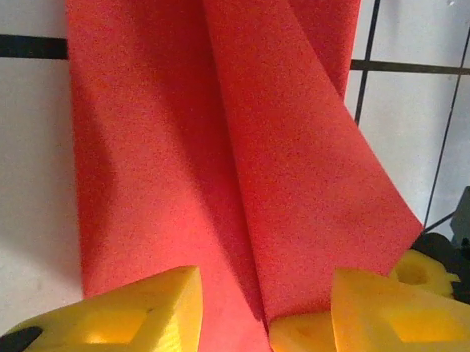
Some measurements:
[INFO] jaw alignment to the red paper sheet at pixel (211, 44): Left 1.4 cm, up 5.0 cm.
[INFO] remaining TCP advance to the red paper sheet at pixel (211, 44): 3.2 cm.
